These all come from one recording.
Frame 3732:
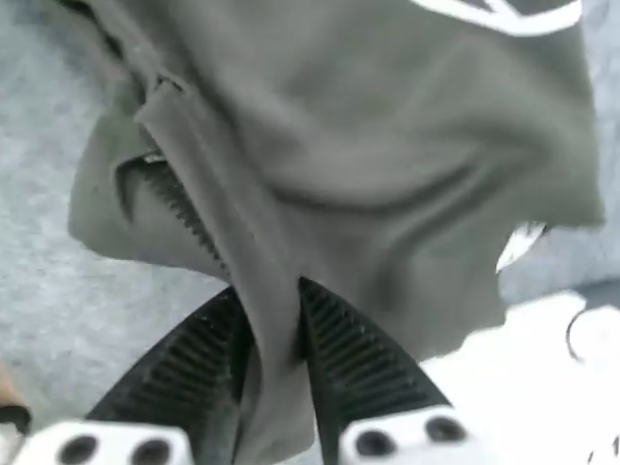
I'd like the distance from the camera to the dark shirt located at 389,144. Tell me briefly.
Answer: Around 14.5 centimeters.
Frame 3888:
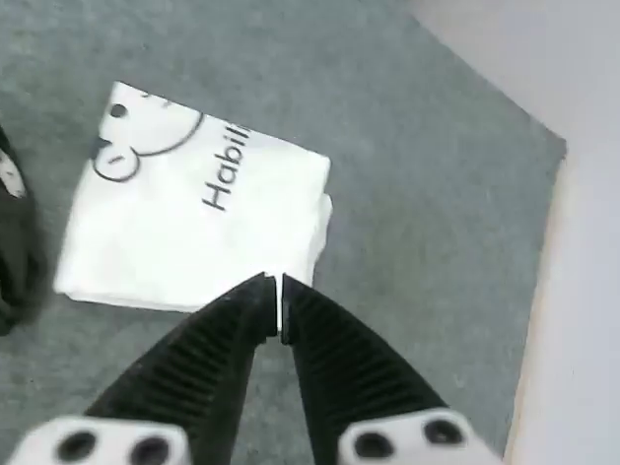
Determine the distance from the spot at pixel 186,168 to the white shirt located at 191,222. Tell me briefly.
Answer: Around 3.8 centimeters.
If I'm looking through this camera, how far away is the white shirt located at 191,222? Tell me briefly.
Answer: About 30.1 centimeters from the camera.
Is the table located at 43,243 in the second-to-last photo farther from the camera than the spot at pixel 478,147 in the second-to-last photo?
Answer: yep
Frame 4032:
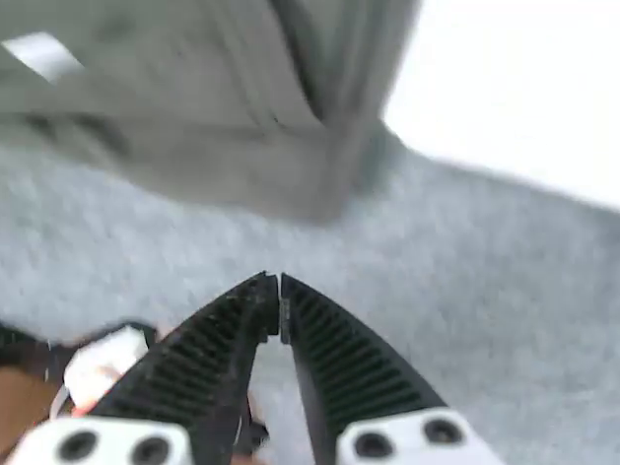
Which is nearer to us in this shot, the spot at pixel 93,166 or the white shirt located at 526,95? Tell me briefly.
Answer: the white shirt located at 526,95
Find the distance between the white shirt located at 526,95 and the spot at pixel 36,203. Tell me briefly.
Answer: Roughly 21.1 centimeters.
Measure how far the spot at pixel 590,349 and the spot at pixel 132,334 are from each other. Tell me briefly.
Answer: About 24.0 centimeters apart.
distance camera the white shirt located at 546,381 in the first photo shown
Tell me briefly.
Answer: Depth: 19.1 centimeters.
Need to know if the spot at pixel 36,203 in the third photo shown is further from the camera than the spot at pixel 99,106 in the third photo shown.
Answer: yep
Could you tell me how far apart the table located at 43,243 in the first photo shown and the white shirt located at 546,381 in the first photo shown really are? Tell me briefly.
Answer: 21.1 centimeters
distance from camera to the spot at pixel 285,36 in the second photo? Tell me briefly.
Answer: Estimated at 37.0 centimeters.
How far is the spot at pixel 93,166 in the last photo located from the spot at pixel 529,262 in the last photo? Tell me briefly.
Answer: That's roughly 19.8 centimeters.
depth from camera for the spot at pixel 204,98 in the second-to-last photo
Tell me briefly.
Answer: Around 33.3 centimeters.
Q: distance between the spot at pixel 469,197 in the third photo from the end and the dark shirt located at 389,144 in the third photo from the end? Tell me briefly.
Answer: Roughly 3.3 centimeters.
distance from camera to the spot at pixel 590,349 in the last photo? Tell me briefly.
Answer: I'd say 22.7 centimeters.
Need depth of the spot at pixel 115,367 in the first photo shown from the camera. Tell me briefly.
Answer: The camera is 20.1 centimeters from the spot at pixel 115,367 in the first photo shown.
